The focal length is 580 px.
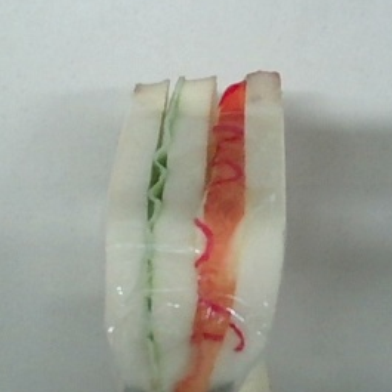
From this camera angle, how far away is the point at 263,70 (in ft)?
0.76

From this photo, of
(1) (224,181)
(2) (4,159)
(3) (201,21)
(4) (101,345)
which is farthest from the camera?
(4) (101,345)

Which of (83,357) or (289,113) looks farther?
(83,357)

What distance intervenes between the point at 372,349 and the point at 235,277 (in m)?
0.15

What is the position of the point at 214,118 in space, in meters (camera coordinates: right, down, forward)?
(0.006, -0.022, 0.167)

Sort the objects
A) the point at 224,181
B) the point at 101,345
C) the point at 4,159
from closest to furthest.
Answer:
1. the point at 224,181
2. the point at 4,159
3. the point at 101,345

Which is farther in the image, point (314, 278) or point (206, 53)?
point (314, 278)

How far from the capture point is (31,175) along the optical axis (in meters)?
0.25

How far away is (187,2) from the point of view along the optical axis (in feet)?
0.74

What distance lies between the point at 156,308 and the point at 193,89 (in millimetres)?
69

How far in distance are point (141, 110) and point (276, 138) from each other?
41 millimetres

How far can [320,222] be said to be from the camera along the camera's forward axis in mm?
248

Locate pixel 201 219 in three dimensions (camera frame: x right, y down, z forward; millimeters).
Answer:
(2, 6, 146)

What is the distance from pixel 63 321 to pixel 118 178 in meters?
0.14

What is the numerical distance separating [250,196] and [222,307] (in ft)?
0.10

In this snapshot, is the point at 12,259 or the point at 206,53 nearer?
the point at 206,53

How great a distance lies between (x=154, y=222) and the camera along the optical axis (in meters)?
0.15

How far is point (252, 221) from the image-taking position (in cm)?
14.5

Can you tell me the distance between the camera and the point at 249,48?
0.23 m

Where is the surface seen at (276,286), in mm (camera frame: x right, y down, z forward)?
(20, 22, 140)

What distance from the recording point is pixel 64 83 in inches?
9.38

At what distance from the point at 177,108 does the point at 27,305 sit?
14.4cm

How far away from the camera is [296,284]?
256 millimetres
